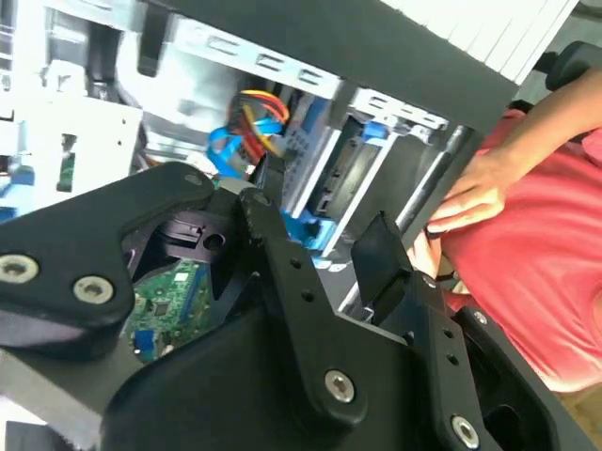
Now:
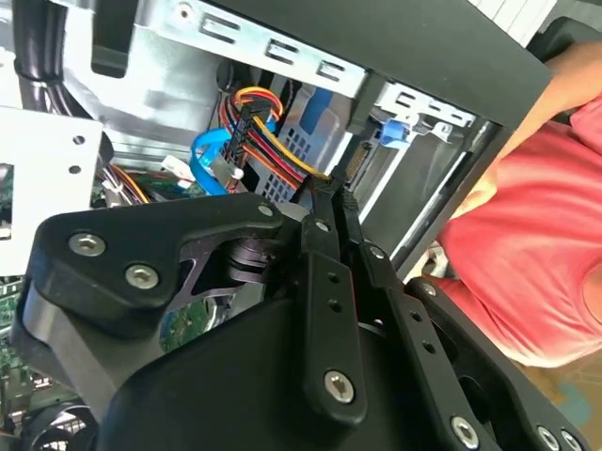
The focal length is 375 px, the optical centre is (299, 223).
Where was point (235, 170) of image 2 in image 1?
[248, 166]
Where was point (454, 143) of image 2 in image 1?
[434, 144]
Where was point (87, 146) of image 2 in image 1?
[130, 126]
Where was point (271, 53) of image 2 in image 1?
[261, 63]
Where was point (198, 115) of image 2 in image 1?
[222, 121]
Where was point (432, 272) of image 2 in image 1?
[453, 289]
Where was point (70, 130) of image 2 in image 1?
[118, 113]
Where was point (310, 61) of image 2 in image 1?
[293, 69]
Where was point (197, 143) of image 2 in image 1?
[211, 139]
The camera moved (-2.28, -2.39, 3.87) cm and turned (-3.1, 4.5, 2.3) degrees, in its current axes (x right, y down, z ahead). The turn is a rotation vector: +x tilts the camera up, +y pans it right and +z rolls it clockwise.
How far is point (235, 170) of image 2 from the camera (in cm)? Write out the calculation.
Same point in image 1: (248, 166)
Lens distortion: small
Without the rotation = (248, 166) rotated by (3.1, -4.5, -2.3) degrees = (214, 147)
Disparity in y = 147 − 170 = -23 px
Pixels from centre = 147 − 223 = -76 px
Depth = (focal length × move down − pixels from centre × move ahead) / disparity = (375 × (-2.39) − (-76) × 3.87) / (-23) = (-896.25 − (-294.12)) / (-23) = -602.13 / (-23) = 26.2 cm
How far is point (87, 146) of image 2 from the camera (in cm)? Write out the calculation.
Same point in image 1: (130, 126)
Lens distortion: small
Without the rotation = (130, 126) rotated by (3.1, -4.5, -2.3) degrees = (86, 107)
Disparity in y = 107 − 146 = -39 px
Pixels from centre = 107 − 223 = -116 px
Depth = (focal length × move down − pixels from centre × move ahead) / disparity = (375 × (-2.39) − (-116) × 3.87) / (-39) = (-896.25 − (-448.92)) / (-39) = -447.33 / (-39) = 11.5 cm
